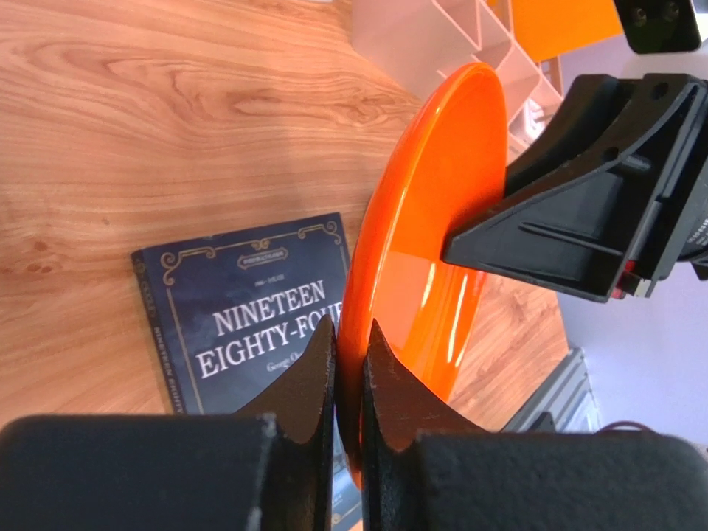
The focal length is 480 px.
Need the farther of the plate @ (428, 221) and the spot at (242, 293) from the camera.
The spot at (242, 293)
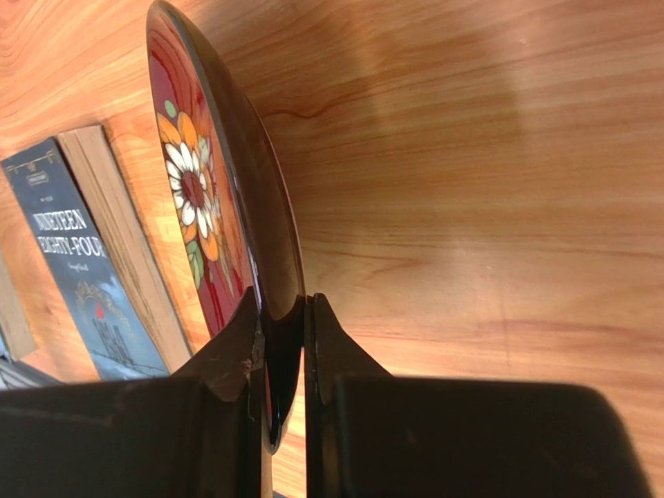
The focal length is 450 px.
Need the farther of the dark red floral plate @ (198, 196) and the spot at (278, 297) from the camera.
The dark red floral plate @ (198, 196)
